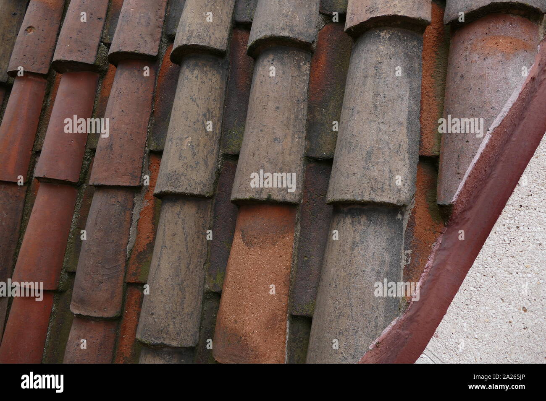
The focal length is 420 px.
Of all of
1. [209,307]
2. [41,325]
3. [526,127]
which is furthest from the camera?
[41,325]

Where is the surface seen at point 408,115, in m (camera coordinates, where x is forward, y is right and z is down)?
(1.13, 0.37, -0.23)

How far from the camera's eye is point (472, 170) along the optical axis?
42.6 inches

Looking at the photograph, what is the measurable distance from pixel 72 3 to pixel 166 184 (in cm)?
107

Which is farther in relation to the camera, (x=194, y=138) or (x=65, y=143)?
(x=65, y=143)

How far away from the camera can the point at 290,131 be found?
49.0 inches

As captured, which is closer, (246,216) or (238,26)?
(246,216)

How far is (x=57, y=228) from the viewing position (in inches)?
63.9

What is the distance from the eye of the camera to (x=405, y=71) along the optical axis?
116 centimetres

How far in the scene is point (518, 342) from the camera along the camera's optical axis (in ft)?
3.65

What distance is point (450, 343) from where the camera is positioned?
1123mm

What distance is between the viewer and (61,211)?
1.64 m

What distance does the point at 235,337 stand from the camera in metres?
1.17

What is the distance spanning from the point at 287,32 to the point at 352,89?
0.93 ft

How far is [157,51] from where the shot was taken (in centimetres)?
159

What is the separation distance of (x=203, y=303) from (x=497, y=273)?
2.79 feet

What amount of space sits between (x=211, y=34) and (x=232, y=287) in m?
0.86

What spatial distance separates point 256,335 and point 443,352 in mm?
507

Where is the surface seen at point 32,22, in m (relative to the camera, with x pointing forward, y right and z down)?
(1.90, -1.10, -0.81)

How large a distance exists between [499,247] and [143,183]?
1.16 metres

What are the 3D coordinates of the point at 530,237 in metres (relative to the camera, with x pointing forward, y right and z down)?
(1.12, 0.69, 0.10)

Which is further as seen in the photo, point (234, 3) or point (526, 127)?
point (234, 3)

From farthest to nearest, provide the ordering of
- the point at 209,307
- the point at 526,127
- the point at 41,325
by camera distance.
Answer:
the point at 41,325, the point at 209,307, the point at 526,127
